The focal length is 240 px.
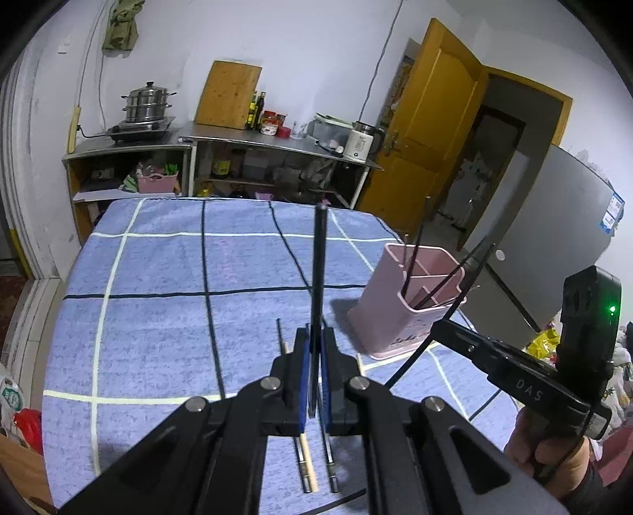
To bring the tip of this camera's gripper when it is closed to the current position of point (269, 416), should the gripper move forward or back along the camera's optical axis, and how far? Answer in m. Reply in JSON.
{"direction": "back", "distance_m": 0.063}

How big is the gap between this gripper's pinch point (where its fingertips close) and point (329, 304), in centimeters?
26.0

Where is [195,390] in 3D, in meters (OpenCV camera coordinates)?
(-0.131, 0.132, 0.225)

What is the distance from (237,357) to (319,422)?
126 millimetres

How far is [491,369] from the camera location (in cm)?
11.4

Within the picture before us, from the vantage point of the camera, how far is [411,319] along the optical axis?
279mm

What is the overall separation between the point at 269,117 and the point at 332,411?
161.8 cm

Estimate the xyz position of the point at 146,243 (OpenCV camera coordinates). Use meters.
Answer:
(-0.298, -0.050, 0.361)

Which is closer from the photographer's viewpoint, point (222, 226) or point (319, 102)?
point (222, 226)

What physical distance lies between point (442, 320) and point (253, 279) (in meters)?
0.290

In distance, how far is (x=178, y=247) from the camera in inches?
15.04

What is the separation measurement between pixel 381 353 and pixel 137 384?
32.5cm

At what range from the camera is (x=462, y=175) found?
3.017 meters

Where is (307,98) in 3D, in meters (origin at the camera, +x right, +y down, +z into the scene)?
(-0.038, -1.165, 1.330)

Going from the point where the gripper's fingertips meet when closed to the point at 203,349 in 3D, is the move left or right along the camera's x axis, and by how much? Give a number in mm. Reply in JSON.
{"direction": "left", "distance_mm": 133}

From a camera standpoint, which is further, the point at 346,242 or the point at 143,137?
the point at 143,137

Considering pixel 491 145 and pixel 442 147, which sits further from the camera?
pixel 491 145

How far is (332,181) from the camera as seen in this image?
69.44 inches

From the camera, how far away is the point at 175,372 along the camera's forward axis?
0.230 metres

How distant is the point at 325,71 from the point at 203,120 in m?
0.868

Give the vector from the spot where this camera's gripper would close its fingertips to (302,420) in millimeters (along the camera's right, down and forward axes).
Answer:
(-3, 13, -62)

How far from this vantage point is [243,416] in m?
0.060

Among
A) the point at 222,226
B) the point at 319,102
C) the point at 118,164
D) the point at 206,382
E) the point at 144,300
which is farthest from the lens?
the point at 319,102

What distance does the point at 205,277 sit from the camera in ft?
1.159

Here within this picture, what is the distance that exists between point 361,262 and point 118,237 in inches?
19.74

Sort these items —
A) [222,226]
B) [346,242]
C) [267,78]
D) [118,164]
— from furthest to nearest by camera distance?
[267,78] > [118,164] > [346,242] > [222,226]

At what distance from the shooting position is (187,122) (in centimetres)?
116.2
